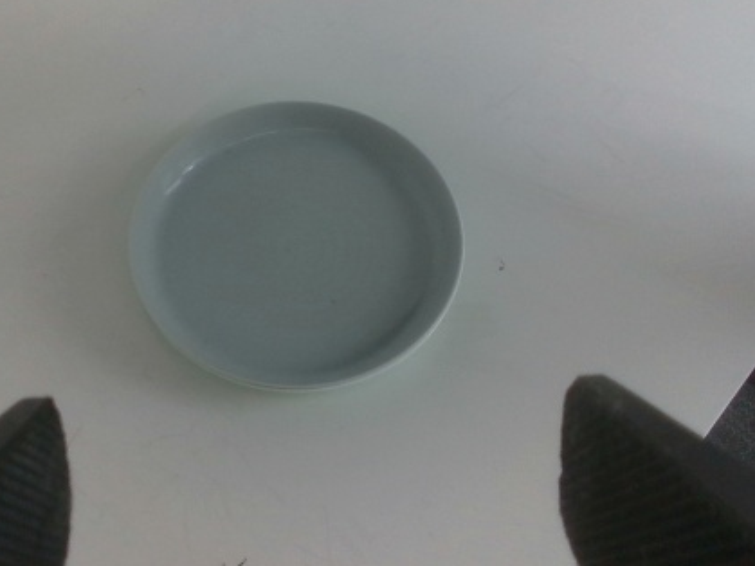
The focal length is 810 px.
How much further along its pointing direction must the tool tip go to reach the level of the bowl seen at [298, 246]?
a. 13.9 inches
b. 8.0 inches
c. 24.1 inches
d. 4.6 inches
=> a. 13.9 inches
